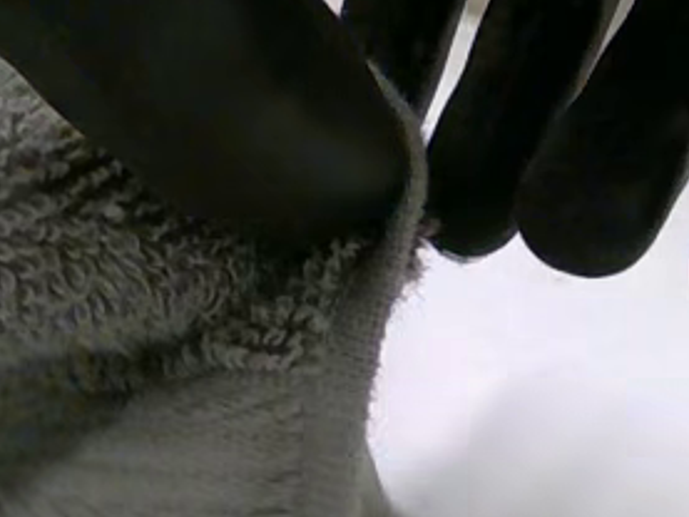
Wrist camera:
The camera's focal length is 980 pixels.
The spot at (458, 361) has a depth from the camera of 11.7 inches.
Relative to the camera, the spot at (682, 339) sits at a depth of 13.4 inches.
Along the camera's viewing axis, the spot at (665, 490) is 10.3 inches out.
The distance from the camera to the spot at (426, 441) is 10.3 inches.
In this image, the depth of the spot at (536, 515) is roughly 9.6 inches.
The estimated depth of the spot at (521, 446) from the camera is 10.5 inches.
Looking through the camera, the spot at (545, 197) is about 4.7 inches away.
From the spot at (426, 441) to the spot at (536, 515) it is 1.4 inches.
